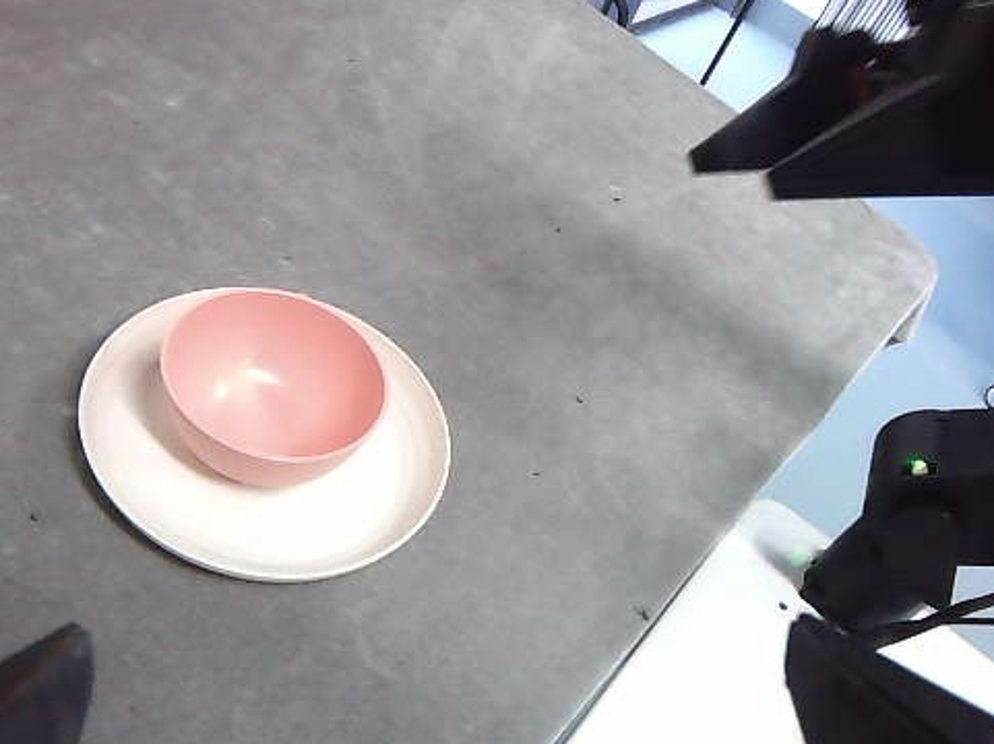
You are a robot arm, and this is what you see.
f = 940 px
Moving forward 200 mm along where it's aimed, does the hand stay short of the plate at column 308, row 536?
yes
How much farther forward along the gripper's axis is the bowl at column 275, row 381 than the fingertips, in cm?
41.6 cm in the pointing direction.
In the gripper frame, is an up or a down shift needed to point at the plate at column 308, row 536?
You'd move down.
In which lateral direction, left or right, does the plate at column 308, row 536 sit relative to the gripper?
Left, no doubt.
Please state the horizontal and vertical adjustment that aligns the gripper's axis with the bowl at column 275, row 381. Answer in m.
Go 0.099 m to the left and 0.099 m down.
